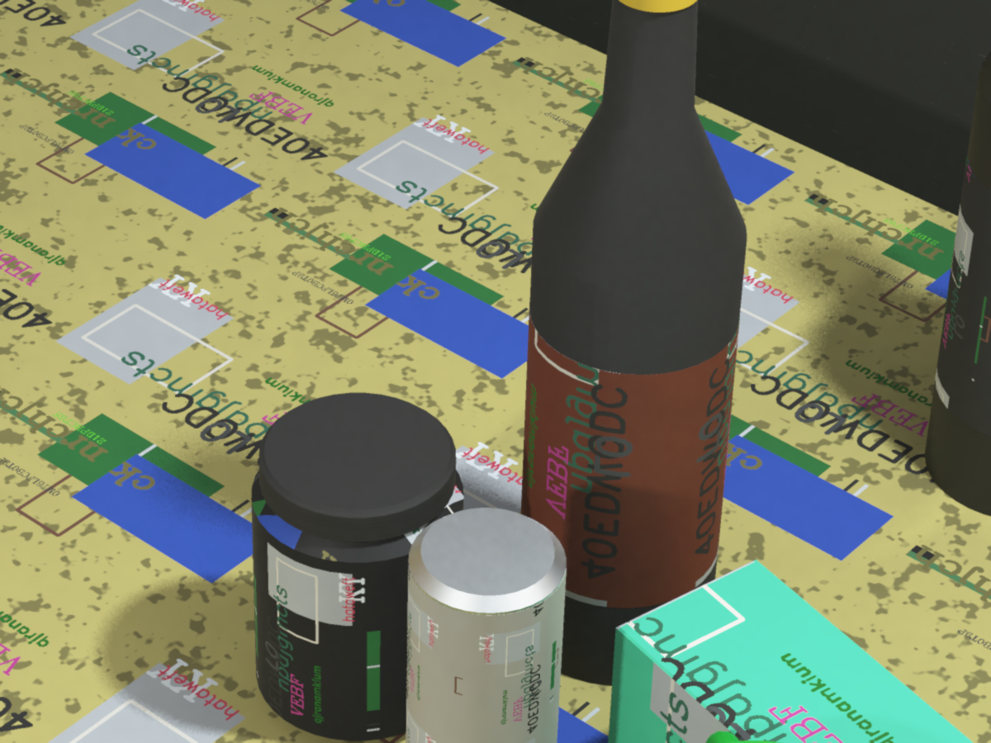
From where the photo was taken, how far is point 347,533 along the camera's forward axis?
1089 millimetres

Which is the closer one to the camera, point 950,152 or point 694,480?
point 694,480

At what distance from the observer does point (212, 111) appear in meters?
1.49

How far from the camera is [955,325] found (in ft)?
4.06

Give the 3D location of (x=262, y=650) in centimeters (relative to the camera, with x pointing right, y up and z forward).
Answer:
(-8.6, -10.4, 114.9)

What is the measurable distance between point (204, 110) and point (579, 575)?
43.1cm

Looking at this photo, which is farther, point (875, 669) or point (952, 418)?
point (952, 418)

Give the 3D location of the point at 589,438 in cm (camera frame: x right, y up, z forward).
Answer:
(3.4, -2.4, 111.3)

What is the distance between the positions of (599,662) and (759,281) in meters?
0.28

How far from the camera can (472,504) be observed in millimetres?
1265

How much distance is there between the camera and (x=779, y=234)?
1424 millimetres

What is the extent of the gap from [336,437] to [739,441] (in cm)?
24.5

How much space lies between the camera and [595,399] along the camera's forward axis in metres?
1.10

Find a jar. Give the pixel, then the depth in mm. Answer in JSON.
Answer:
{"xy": [343, 557], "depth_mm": 1093}

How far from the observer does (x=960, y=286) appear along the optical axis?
4.021ft

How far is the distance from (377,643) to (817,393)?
0.29 m

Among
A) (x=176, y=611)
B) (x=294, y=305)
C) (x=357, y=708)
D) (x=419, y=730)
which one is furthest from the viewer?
(x=294, y=305)

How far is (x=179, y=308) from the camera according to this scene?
1366mm
